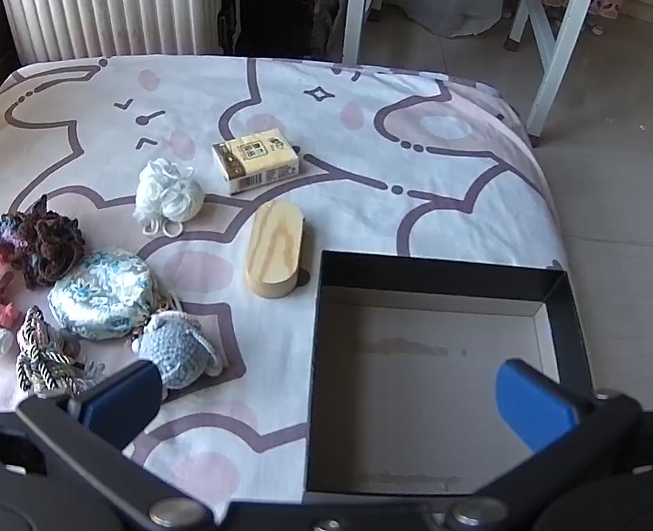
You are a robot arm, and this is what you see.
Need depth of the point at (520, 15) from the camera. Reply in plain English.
Seen from the camera, the point at (520, 15) lies at a depth of 1.014 m.
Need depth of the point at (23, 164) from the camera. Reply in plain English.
Seen from the camera, the point at (23, 164) lies at a depth of 0.522 m.
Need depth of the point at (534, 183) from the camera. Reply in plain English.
Seen from the camera, the point at (534, 183) lies at a depth of 0.566 m.
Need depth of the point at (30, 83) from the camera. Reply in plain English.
Seen from the camera, the point at (30, 83) lies at a depth of 0.621 m.
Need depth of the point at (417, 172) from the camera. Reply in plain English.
Seen from the camera, the point at (417, 172) lies at a depth of 0.544 m.
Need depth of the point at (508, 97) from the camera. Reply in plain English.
Seen from the camera, the point at (508, 97) lies at a depth of 0.971 m.
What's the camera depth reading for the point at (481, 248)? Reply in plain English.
The depth of the point at (481, 248) is 0.485 m.
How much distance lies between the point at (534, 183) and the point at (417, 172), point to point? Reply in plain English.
Straight-line distance, the point at (534, 183) to the point at (417, 172): 0.147 m.
